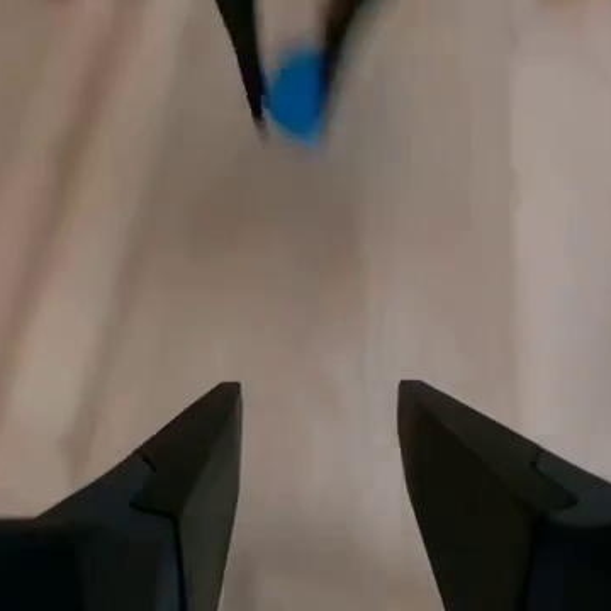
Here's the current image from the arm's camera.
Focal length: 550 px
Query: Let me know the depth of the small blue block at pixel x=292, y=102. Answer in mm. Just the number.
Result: 234
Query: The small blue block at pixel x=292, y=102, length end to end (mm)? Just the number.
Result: 36
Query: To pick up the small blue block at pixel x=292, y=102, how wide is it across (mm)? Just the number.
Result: 23
